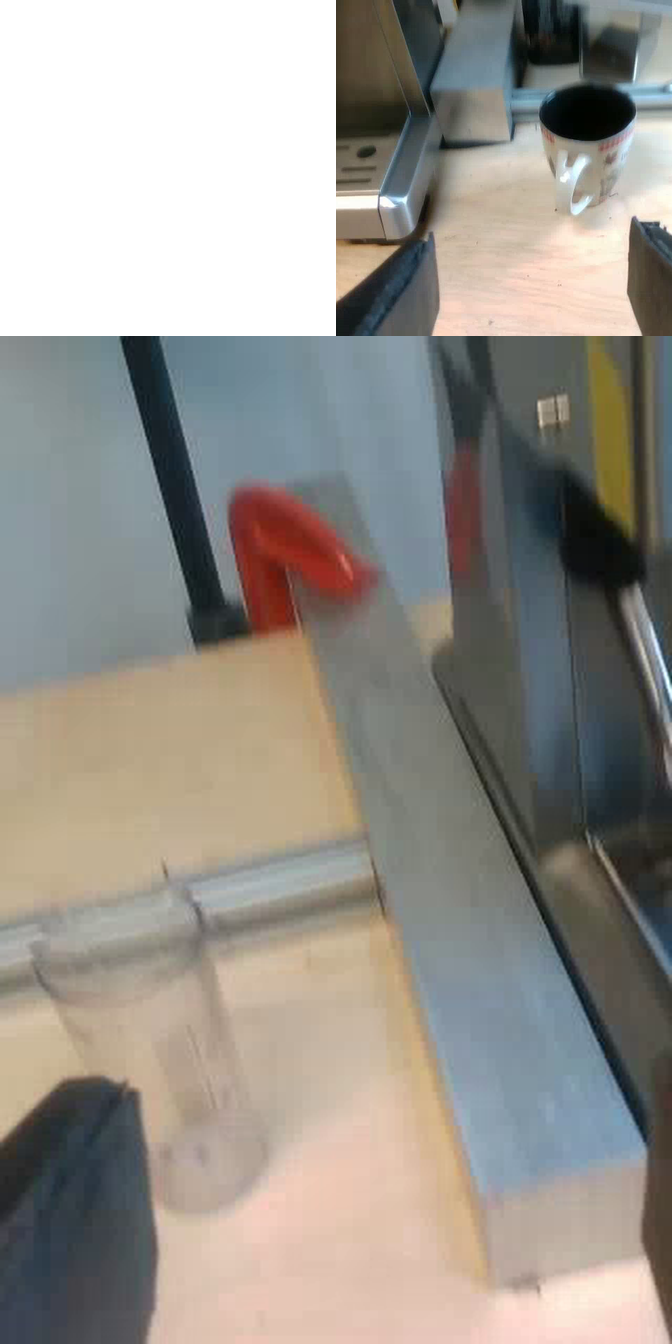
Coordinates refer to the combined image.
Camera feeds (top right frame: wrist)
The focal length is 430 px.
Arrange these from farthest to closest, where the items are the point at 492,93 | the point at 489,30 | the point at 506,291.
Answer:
the point at 489,30 → the point at 492,93 → the point at 506,291

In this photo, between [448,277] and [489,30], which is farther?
[489,30]

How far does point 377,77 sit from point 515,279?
0.246 m

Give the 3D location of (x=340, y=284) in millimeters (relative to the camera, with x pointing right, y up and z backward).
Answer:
(-147, -105, -391)

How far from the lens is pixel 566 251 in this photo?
14.99 inches

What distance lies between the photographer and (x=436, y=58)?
0.506 m

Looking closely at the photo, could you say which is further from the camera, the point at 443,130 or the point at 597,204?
the point at 443,130

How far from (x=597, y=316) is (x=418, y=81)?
0.924 ft

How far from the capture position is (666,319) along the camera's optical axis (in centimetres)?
9.3

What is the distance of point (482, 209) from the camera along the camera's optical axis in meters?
0.432

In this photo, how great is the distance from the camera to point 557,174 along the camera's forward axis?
35.5cm

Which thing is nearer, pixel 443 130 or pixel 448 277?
pixel 448 277

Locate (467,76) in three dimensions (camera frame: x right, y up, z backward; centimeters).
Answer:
(-3.9, 9.8, -46.2)

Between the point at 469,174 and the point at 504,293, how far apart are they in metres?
0.153

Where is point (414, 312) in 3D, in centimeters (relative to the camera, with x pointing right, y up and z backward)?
(-2.0, -3.2, -9.6)

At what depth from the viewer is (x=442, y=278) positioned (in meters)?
0.380

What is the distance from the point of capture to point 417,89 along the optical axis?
447 mm

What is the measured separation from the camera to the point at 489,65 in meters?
0.474

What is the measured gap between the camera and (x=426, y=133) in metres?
0.448

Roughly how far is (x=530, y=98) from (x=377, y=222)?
22.7cm

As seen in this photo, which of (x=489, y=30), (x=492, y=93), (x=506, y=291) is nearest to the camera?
(x=506, y=291)

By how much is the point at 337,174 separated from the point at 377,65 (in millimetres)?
114

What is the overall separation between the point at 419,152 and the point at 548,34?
25.2 centimetres
